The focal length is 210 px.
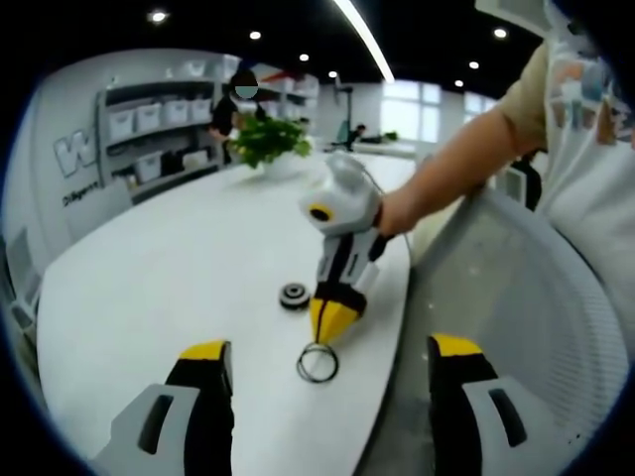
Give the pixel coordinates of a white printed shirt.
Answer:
(585, 139)

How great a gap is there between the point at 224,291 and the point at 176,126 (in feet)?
7.169

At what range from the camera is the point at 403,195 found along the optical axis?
9.69 inches

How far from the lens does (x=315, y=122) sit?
14.019ft

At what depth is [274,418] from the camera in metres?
0.148

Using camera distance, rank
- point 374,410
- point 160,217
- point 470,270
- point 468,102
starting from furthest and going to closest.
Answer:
point 468,102, point 160,217, point 470,270, point 374,410

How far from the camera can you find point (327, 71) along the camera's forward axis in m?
3.956

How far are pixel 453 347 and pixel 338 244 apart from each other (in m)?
0.183

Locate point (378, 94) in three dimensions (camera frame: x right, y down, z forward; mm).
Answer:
(1250, -3562, 4023)

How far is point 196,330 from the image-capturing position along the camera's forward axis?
231 millimetres

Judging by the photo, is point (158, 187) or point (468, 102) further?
point (468, 102)

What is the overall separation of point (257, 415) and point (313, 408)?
0.185ft

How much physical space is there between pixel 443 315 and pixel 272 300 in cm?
24.0

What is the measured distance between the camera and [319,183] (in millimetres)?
212

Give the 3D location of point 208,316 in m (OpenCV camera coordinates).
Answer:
(-0.166, 0.104, 0.255)

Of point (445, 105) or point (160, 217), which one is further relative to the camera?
point (445, 105)

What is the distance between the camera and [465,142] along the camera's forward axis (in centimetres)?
20.8

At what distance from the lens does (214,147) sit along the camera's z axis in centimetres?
252.1
